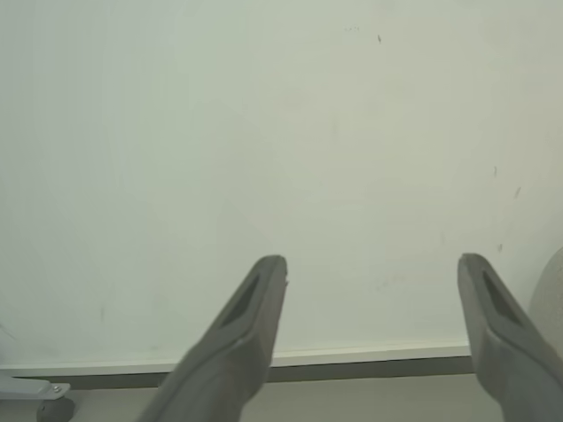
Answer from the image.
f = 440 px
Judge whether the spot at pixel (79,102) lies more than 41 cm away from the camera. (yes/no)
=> Yes.
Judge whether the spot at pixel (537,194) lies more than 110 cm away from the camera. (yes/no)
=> No.
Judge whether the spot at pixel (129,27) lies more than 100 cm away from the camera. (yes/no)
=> No.
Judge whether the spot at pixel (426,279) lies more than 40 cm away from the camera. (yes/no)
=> Yes.
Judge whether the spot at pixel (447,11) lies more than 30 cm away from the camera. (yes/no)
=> Yes.
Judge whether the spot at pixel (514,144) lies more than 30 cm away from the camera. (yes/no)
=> Yes.
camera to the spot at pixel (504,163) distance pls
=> About 58.8 cm.
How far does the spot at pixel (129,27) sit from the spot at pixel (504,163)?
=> About 58.2 cm.
